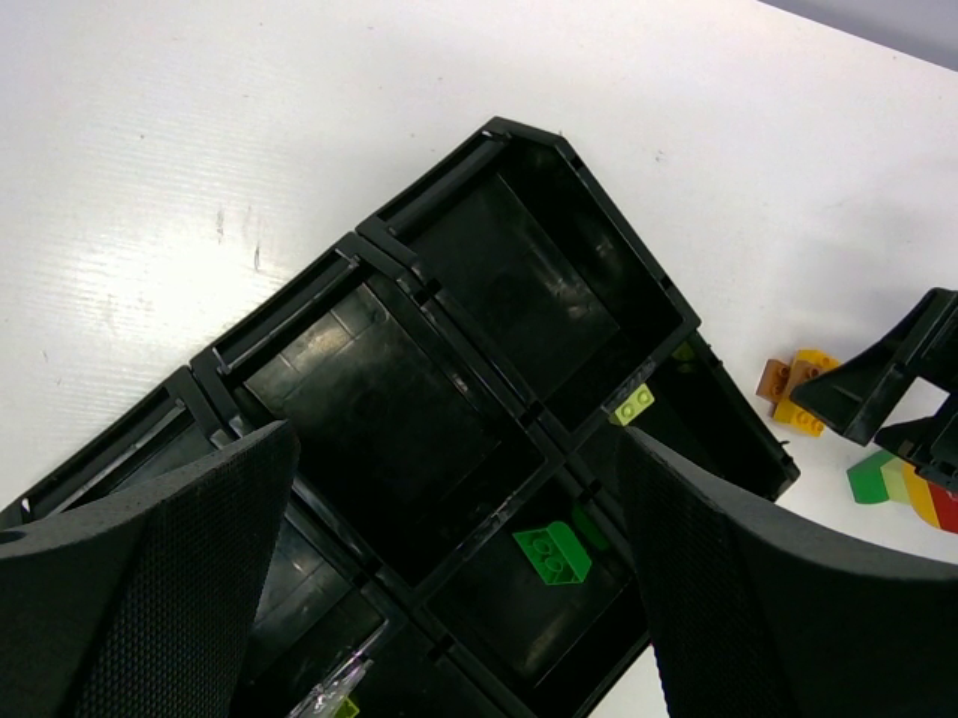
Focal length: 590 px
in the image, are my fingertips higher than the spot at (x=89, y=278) No.
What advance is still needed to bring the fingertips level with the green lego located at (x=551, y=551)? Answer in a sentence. In the pointing direction, the distance still to close between the jaws and the green lego located at (x=551, y=551) is 7.2 centimetres.
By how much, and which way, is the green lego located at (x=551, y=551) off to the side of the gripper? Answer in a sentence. In the left-right direction, the green lego located at (x=551, y=551) is displaced from the claw by 5.5 centimetres right.
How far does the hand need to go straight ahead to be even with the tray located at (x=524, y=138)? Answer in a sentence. Moving straight along its axis, the tool tip reaches the level of the tray located at (x=524, y=138) after 24.6 centimetres.
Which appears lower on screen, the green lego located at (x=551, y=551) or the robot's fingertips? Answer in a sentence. In the image, the green lego located at (x=551, y=551) appears lower than the robot's fingertips.
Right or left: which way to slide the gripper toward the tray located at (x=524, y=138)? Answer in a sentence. Aligning the TCP with the tray located at (x=524, y=138) requires a shift to the right.
